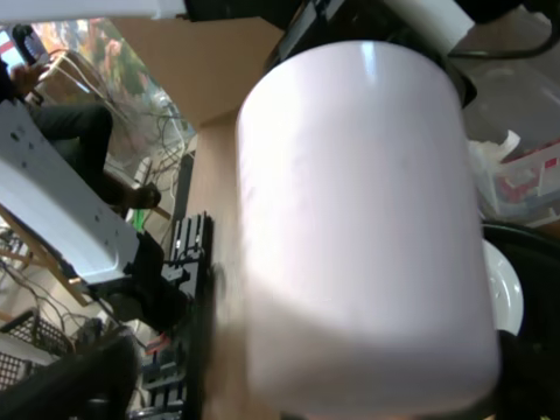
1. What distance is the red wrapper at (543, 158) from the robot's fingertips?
38.4 cm
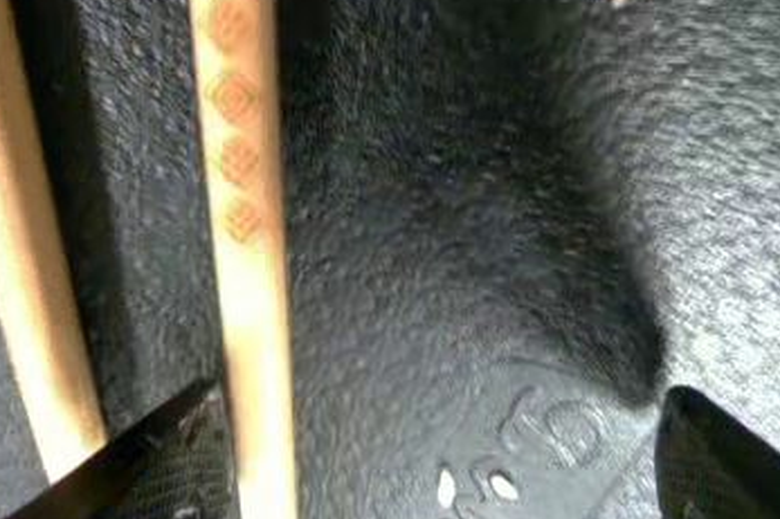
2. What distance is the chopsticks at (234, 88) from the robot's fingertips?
5.0 cm
